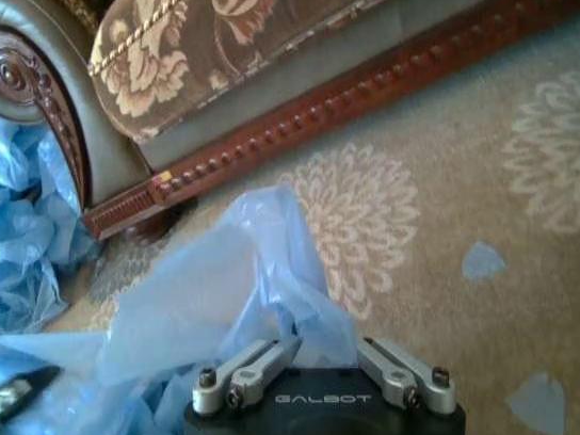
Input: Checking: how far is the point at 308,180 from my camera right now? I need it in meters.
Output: 0.883 m
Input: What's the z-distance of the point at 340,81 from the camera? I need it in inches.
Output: 30.2 in
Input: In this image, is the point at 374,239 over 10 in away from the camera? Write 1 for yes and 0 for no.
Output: 1
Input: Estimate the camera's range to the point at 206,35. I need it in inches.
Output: 26.0 in
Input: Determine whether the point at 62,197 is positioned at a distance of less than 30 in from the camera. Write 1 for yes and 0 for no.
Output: 0
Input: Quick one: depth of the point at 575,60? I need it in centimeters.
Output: 69.7 cm
